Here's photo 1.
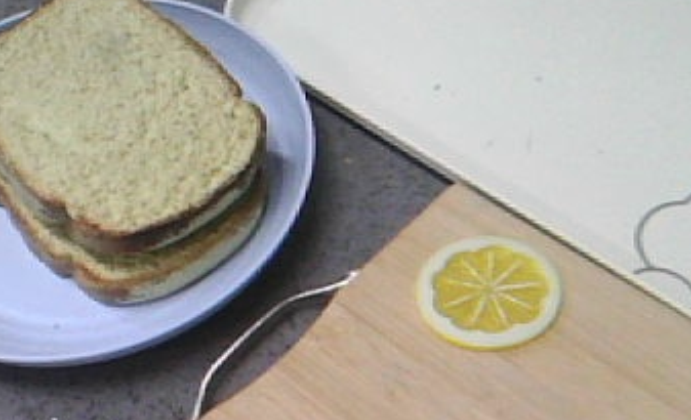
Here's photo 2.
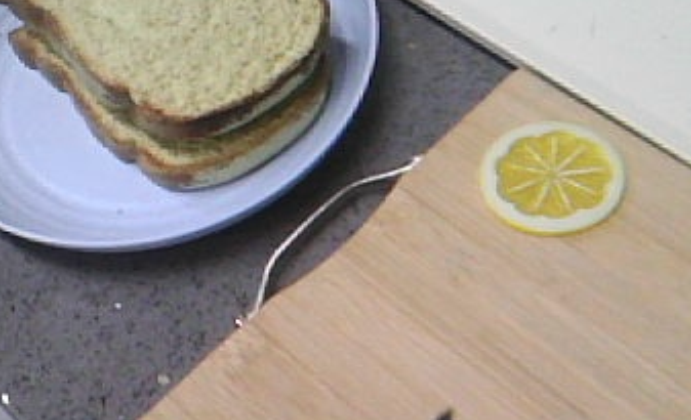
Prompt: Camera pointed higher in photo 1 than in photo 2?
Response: yes

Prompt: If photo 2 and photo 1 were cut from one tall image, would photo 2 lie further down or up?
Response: down

